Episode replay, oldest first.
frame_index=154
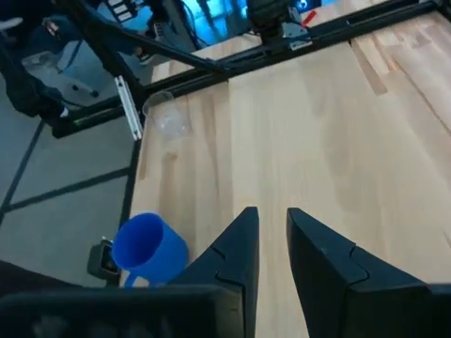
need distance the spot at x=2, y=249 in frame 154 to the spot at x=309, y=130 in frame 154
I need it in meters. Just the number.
2.305
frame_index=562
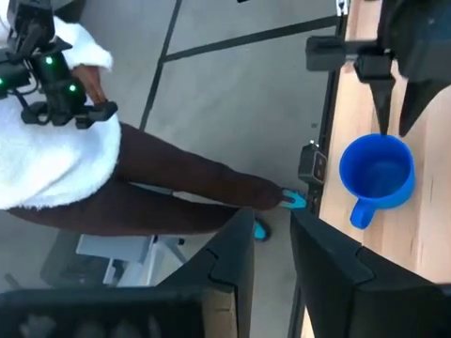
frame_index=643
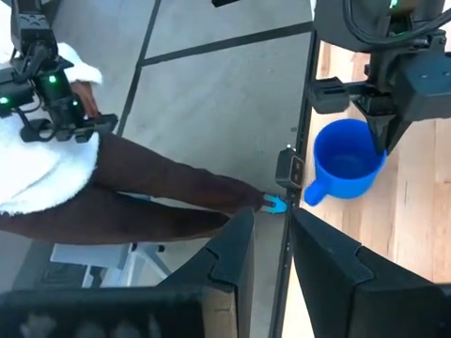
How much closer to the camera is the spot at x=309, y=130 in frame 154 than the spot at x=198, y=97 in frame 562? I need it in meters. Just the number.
1.675
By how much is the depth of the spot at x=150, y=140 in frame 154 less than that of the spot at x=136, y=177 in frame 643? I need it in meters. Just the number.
0.147
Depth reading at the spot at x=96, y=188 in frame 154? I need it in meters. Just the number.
2.055
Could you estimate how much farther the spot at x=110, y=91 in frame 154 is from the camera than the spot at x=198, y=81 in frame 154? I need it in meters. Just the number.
2.056
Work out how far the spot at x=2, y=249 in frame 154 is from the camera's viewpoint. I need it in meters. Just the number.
2.029
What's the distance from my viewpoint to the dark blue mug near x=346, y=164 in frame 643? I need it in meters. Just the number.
0.410
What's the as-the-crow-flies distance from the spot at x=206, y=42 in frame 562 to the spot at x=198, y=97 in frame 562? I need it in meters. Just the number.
0.430
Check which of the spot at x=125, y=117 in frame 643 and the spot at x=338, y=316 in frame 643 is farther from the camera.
spot at x=125, y=117 in frame 643
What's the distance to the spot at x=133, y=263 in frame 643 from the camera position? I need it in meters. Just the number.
1.640
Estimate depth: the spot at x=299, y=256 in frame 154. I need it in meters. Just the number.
0.091
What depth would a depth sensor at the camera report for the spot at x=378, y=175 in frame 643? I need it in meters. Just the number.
0.425
